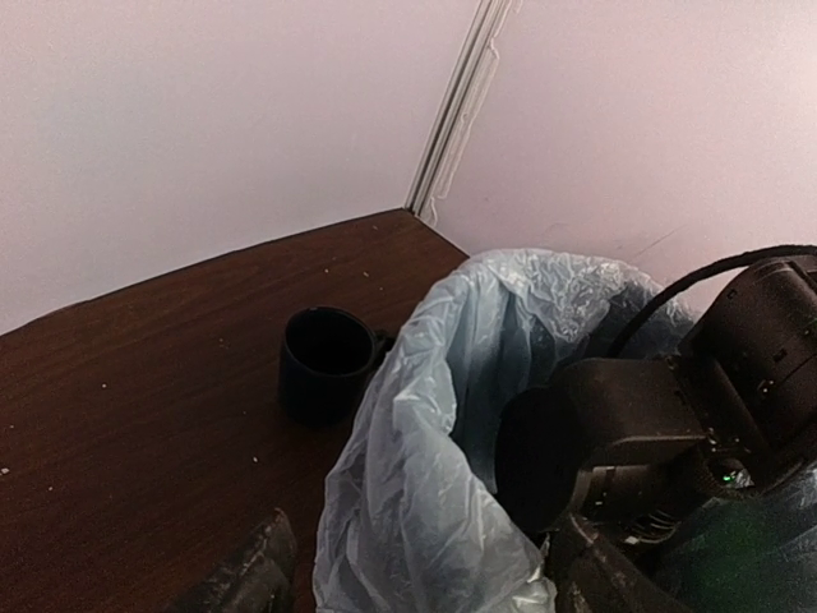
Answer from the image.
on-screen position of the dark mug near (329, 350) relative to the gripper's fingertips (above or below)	Above
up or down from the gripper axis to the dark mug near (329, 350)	Down
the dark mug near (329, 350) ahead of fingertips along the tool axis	32.6 cm
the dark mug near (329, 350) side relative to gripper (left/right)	Left
